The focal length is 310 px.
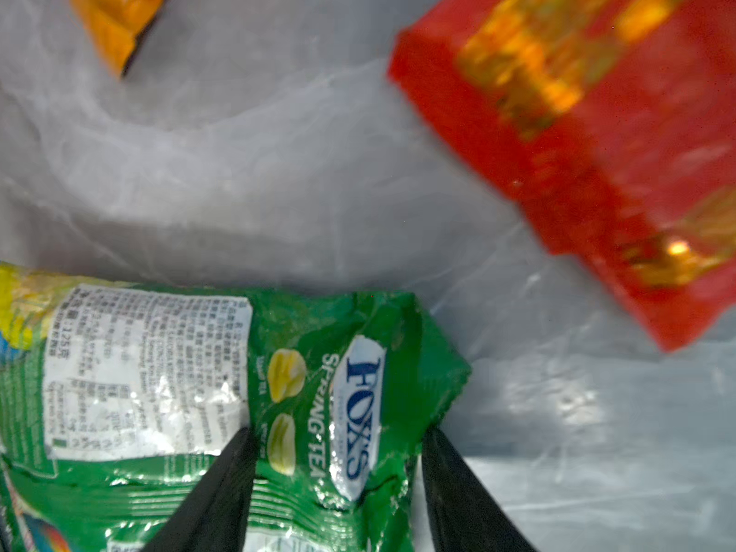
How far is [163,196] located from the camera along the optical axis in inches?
3.78

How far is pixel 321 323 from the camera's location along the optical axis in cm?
8.2

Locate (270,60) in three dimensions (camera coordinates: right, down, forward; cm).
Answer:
(-2.7, -5.5, 8.0)

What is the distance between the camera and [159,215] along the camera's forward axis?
9.8 cm

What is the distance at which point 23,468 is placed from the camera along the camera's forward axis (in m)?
0.085

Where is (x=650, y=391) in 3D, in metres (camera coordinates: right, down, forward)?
(0.070, 0.027, 0.086)

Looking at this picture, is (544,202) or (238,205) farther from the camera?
(238,205)

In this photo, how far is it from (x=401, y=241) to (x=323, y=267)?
0.024 meters

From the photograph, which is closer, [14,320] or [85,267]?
[14,320]

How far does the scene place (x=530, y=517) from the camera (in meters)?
0.102

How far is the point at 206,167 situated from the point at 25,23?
0.255ft

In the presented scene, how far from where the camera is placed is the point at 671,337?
7.3 centimetres

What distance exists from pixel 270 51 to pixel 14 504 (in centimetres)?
15.2

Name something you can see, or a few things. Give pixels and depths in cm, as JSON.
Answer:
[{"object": "dark green packet", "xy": [146, 372], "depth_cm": 7.9}]

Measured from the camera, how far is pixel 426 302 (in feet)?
0.295

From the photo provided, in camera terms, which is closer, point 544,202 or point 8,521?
point 544,202

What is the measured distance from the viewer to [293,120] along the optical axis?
0.274ft

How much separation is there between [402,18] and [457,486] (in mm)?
103
